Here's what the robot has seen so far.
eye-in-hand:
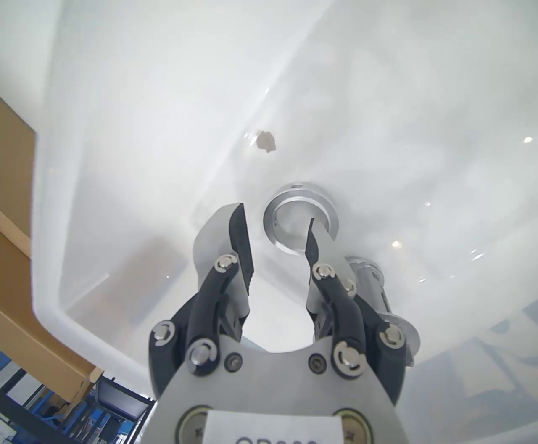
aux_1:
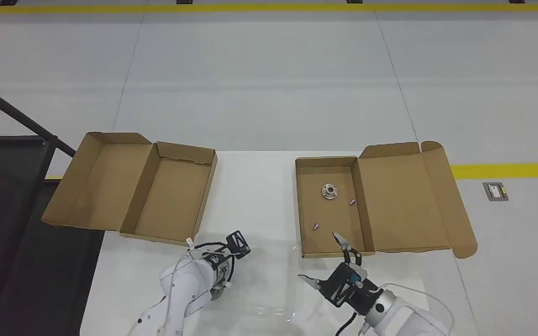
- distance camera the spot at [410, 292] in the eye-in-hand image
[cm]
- Somewhere near 14.2 centimeters.
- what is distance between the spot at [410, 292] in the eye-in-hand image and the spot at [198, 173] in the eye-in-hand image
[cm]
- 17.1 centimeters
